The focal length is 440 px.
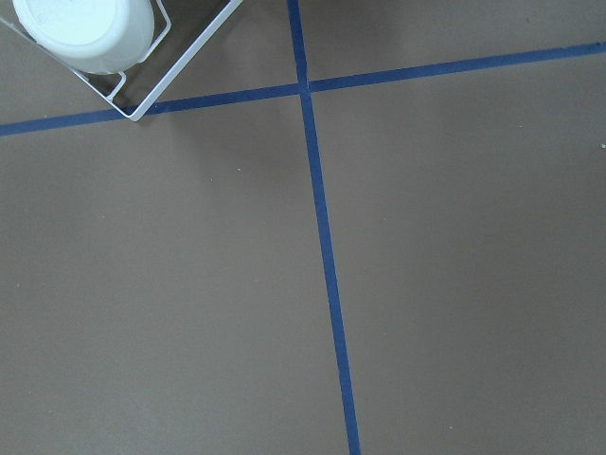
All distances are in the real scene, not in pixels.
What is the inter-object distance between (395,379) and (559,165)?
9.53 inches

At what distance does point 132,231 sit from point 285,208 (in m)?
0.14

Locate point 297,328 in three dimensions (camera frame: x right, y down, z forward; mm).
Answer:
(-5, 89, 398)

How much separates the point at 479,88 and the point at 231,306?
0.29 meters

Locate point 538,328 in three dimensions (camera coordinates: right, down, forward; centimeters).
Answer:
(21.2, 8.9, 39.8)

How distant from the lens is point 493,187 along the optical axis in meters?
0.39

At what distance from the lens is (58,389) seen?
0.40m

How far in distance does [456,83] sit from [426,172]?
0.08 m

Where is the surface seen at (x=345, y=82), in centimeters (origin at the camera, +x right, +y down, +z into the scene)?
(3.7, -13.1, 39.2)

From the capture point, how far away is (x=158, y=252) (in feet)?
1.30

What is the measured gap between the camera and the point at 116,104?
0.39 meters

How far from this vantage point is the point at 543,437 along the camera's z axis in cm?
40.1

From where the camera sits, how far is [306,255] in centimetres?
39.6

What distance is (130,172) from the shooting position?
0.39 metres

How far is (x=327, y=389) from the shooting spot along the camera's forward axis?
400mm

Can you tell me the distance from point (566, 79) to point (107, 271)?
0.45 m

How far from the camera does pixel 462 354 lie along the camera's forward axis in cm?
39.9

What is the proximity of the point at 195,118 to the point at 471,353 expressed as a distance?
0.33 m
